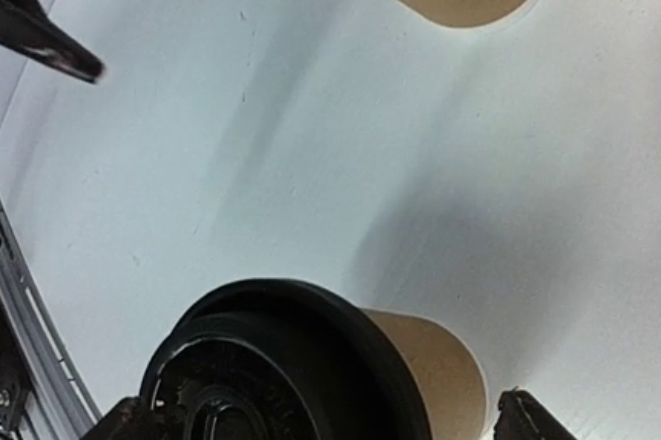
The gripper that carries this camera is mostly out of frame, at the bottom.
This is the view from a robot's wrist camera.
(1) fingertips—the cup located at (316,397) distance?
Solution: ~8 mm
